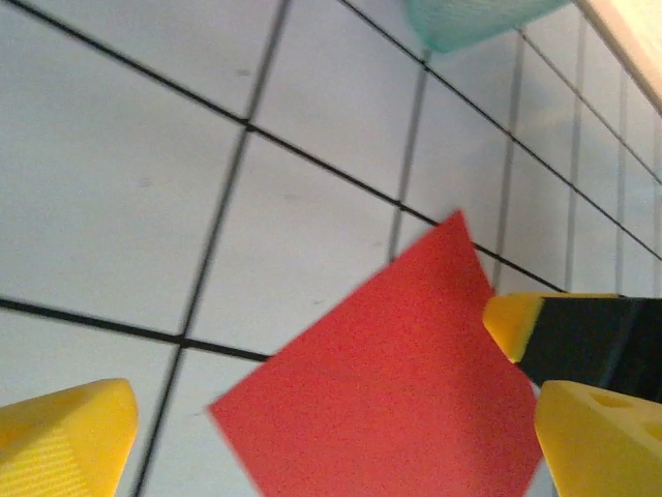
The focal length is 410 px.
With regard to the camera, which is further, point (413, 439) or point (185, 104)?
point (413, 439)

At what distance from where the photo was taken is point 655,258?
0.470 m

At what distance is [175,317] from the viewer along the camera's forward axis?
0.163 m

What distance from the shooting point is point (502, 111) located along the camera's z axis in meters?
0.314

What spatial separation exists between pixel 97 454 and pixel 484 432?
0.813ft

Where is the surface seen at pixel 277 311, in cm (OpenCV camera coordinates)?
(-2.4, 2.8, 18.9)

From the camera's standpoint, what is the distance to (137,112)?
162 millimetres

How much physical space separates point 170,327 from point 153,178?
60mm

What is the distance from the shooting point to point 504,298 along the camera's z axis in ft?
0.697

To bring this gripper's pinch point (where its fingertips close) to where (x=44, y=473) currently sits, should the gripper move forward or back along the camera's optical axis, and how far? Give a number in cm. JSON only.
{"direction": "back", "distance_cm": 2.8}

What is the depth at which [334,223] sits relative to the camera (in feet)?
0.696

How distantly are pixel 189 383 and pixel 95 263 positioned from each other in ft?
0.193

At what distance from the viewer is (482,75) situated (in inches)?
11.96

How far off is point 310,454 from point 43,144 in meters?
0.168

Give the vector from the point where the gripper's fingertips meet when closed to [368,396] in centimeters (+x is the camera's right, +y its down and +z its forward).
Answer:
(1.9, 4.2, 12.0)

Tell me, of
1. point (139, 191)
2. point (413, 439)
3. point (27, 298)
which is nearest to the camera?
point (27, 298)

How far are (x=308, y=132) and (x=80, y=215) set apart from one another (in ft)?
0.366

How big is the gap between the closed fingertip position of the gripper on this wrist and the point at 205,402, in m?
0.093

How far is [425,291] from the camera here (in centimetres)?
24.6

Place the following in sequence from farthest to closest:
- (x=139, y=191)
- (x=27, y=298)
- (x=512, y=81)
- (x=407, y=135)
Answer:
1. (x=512, y=81)
2. (x=407, y=135)
3. (x=139, y=191)
4. (x=27, y=298)

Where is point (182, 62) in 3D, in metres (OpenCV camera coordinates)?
(-0.063, -0.081, 0.175)

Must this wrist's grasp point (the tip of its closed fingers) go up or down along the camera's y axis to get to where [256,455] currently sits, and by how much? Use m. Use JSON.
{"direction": "down", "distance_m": 0.054}

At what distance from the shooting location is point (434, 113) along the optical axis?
26.8 centimetres

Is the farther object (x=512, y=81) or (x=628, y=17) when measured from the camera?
(x=628, y=17)

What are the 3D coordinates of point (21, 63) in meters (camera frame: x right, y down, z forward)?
(-0.108, -0.065, 0.142)

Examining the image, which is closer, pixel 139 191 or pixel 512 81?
pixel 139 191

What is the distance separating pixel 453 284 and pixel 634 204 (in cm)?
33.2
